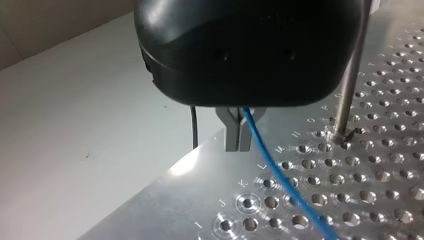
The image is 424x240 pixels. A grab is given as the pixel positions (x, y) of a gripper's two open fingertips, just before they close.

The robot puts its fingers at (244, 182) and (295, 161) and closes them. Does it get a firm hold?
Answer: Yes

